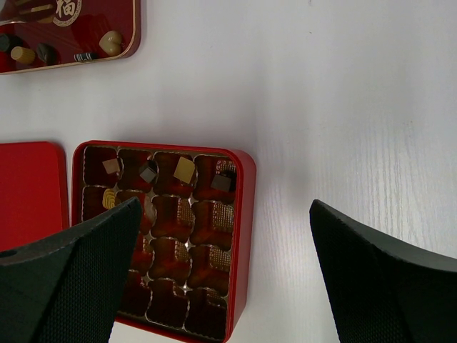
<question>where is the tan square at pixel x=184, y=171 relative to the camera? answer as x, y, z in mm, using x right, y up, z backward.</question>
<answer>(-47, 0, -292)</answer>
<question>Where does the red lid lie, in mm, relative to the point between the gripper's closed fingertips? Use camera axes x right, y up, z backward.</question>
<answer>(-264, -22, -227)</answer>
